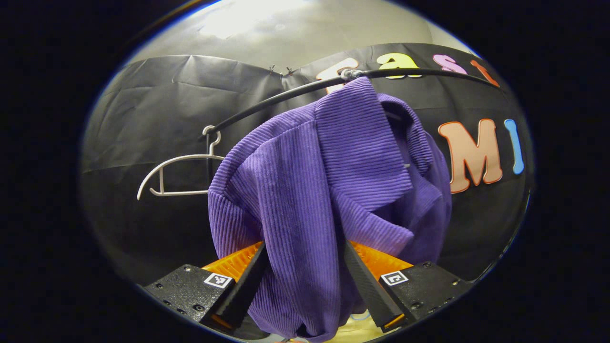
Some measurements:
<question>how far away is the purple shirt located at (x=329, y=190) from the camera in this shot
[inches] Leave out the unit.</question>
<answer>5.0</answer>
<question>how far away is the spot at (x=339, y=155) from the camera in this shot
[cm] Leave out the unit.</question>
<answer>12.8</answer>
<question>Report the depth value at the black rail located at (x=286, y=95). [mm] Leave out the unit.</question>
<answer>228</answer>
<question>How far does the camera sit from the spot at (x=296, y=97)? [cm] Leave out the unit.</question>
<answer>79.8</answer>
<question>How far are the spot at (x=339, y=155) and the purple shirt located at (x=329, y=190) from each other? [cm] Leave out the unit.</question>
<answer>3.5</answer>
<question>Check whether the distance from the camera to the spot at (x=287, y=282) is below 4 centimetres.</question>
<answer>no</answer>
